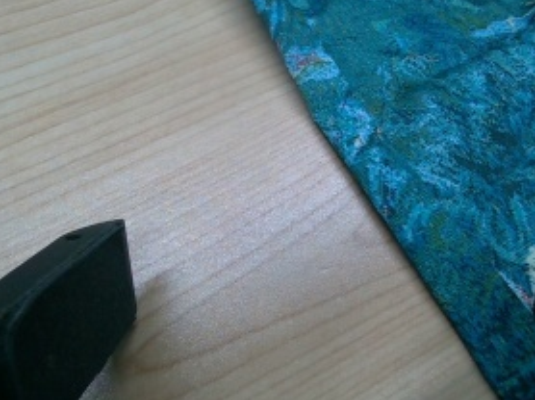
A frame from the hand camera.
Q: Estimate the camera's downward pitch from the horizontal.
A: 61°
